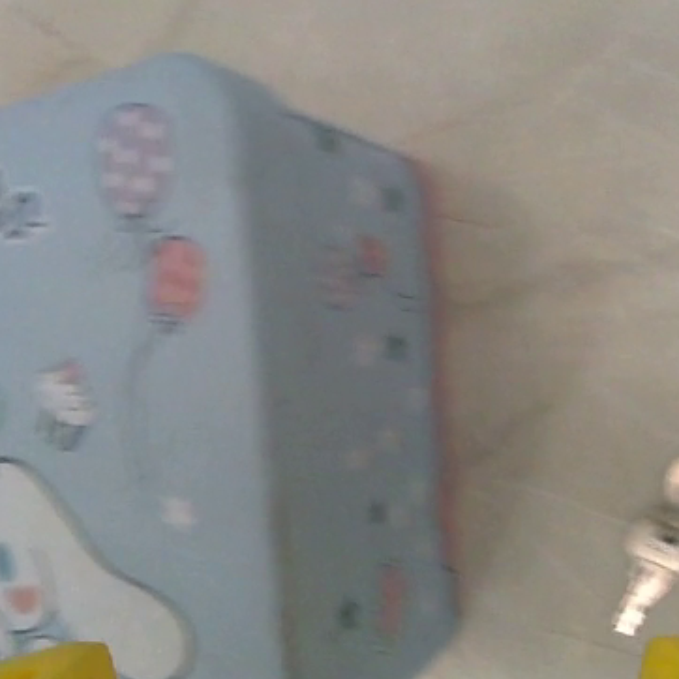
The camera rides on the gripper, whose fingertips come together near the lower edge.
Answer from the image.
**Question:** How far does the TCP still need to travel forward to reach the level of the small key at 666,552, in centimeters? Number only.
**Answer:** 5.8

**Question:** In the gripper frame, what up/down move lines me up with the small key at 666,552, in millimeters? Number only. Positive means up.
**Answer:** -25

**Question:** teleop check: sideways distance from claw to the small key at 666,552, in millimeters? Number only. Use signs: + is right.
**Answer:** 63

